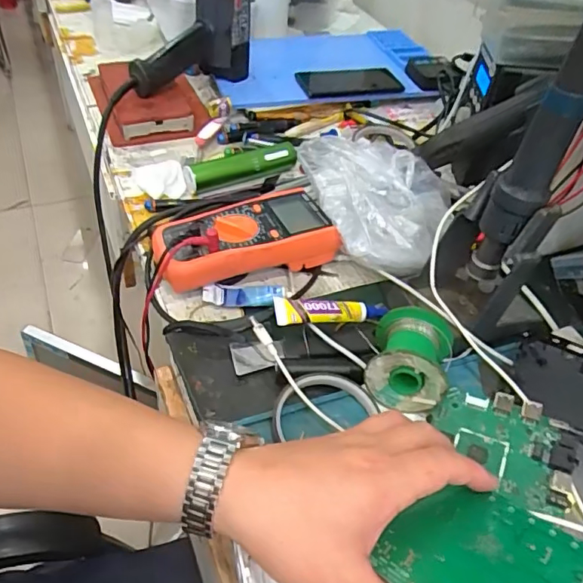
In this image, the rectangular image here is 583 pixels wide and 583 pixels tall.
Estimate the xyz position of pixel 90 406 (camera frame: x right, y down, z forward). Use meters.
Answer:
(-0.125, 0.072, 0.323)

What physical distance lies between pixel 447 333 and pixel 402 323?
4.4 cm

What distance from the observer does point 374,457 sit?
31.3cm

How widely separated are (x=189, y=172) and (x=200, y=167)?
1.9 cm

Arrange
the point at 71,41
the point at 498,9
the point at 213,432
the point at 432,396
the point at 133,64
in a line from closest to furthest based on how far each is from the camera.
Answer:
the point at 213,432 < the point at 432,396 < the point at 498,9 < the point at 133,64 < the point at 71,41

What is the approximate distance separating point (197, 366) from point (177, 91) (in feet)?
1.600

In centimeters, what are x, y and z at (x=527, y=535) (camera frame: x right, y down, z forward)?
(13.9, 14.4, 31.8)

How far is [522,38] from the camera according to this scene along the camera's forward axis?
0.591 meters

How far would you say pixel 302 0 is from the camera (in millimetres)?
1042

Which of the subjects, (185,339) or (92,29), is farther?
(92,29)

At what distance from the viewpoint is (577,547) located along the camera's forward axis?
1.028 feet

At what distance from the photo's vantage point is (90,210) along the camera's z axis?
1923 millimetres

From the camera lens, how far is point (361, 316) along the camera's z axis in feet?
1.640

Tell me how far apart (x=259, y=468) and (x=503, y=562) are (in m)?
0.147

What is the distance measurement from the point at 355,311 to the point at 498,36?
1.152 ft

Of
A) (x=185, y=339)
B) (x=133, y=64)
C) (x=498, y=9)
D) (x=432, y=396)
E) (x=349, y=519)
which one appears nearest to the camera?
(x=349, y=519)

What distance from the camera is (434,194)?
57.1 cm

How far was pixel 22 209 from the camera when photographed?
1.842m

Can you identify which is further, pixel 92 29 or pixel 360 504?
pixel 92 29

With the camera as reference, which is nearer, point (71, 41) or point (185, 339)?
point (185, 339)

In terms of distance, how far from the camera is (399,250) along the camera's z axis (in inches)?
20.98

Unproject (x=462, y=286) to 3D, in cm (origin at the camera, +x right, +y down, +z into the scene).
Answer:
(17.2, -0.5, 54.3)

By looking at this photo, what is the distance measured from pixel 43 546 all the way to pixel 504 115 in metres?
0.631
